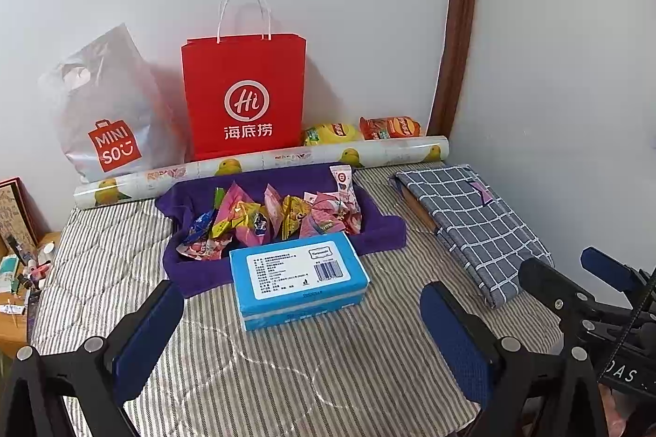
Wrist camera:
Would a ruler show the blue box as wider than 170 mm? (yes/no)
no
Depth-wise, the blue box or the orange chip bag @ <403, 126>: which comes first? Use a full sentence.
Of the two, the blue box and the orange chip bag @ <403, 126>, the one nearest the camera is the blue box.
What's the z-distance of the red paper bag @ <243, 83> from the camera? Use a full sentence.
The red paper bag @ <243, 83> lies at roughly 482 mm from the camera.
